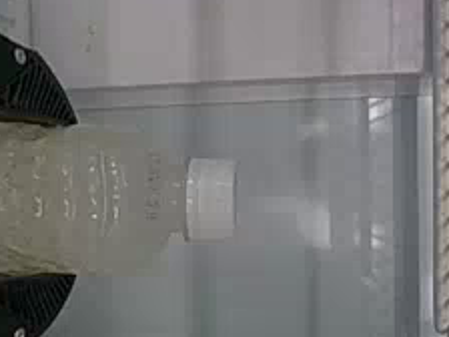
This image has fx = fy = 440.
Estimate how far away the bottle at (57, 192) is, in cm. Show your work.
Actual size ≈ 5.1 cm
Endpoints: (57, 128), (58, 271)
Size in pixels = √((58 - 57)² + (271 - 128)²) = 143 px
Distance from the camera = focal length · actual size / size in pixels = 440 · 5.1 / 143 = 15.7 cm
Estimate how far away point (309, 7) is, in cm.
28.4
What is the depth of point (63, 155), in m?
0.152
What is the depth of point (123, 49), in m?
0.299
